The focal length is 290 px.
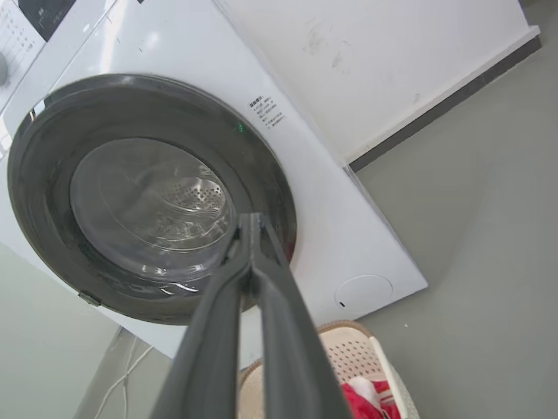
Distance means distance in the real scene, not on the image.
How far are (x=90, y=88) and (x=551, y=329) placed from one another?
2.479 ft

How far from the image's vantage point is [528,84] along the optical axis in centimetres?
87.0

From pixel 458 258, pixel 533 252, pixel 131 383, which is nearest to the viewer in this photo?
pixel 533 252

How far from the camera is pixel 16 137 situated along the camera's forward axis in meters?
0.379

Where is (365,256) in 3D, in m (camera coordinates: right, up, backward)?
(0.160, -0.088, -0.562)

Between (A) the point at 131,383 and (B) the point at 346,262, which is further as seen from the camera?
(A) the point at 131,383

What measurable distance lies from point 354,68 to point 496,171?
494 mm

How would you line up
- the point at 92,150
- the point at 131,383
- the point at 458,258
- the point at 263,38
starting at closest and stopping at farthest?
1. the point at 92,150
2. the point at 458,258
3. the point at 263,38
4. the point at 131,383

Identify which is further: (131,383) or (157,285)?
(131,383)

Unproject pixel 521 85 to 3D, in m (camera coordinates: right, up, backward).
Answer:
(0.698, 0.358, -0.884)

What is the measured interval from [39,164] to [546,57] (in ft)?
4.330

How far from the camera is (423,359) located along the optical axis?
21.74 inches

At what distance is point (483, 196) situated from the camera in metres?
0.716

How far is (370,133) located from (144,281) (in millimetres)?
866

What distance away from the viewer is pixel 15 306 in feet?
3.414

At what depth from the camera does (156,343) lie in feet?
2.247

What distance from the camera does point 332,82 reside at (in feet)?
3.126

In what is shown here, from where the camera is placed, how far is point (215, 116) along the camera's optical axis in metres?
0.369

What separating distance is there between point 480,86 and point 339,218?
2.733ft

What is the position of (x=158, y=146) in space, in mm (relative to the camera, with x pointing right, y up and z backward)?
(-203, 106, -466)

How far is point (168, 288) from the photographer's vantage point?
579 mm

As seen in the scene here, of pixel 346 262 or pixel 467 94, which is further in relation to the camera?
pixel 467 94

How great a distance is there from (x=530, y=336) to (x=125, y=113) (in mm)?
699
